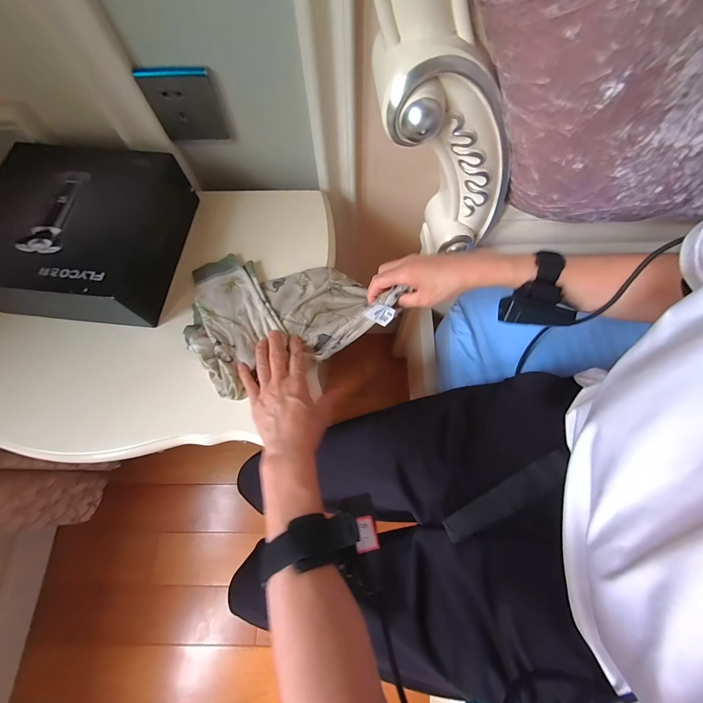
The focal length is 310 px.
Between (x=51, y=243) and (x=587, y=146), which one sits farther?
(x=51, y=243)

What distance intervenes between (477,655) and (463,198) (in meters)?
0.50

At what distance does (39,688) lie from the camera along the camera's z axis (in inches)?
29.56

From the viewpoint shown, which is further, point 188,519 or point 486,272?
point 188,519

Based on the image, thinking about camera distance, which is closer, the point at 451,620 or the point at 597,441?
the point at 597,441

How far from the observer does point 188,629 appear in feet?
2.63

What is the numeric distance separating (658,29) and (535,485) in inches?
13.31

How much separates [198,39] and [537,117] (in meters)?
0.42

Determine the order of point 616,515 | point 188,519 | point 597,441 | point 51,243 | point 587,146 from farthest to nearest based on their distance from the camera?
point 188,519
point 51,243
point 587,146
point 597,441
point 616,515

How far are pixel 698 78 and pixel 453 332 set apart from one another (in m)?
0.34

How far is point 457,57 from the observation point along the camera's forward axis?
253 mm

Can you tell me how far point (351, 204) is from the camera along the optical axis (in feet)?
1.80

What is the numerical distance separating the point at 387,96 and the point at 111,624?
4.170 ft

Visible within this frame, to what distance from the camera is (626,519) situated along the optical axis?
0.579 ft

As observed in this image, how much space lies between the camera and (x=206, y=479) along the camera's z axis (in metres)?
0.93

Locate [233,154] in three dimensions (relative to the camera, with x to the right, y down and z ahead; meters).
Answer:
(-0.175, -0.292, 0.464)

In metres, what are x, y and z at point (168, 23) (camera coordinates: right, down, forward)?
(-0.221, -0.396, 0.378)

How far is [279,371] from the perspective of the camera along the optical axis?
34.6 centimetres

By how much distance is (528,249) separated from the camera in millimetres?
481

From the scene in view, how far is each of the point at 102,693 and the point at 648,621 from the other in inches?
46.90

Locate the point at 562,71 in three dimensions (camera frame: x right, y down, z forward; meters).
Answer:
(0.156, -0.207, 0.231)

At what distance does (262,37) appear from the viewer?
0.38 meters

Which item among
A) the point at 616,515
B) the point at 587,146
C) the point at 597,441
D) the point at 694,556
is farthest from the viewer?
the point at 587,146
